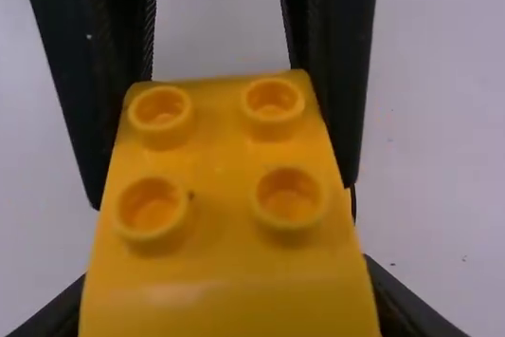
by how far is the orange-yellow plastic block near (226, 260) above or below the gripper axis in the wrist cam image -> 0.038m up
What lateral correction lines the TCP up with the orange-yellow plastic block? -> 0.001m to the left
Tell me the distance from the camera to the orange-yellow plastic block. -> 0.048m
